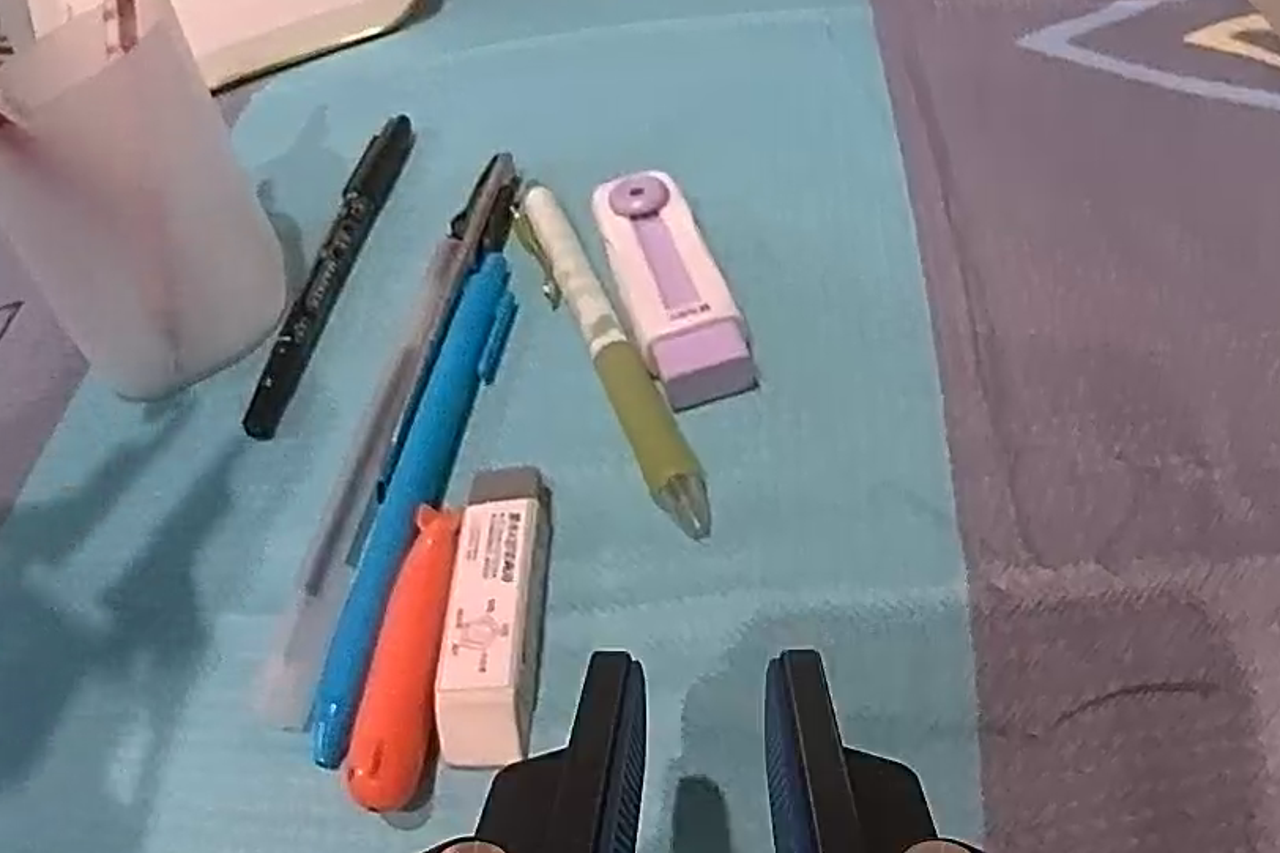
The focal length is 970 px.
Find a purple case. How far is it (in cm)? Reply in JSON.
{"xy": [669, 279], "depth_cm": 22.7}
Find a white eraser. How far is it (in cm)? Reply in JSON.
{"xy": [495, 612], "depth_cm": 17.6}
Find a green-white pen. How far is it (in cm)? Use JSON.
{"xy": [615, 361], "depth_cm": 22.1}
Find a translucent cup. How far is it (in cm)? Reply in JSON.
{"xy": [136, 202], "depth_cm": 21.0}
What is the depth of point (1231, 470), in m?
0.187
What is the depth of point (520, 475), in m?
0.203
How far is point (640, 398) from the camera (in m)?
0.212
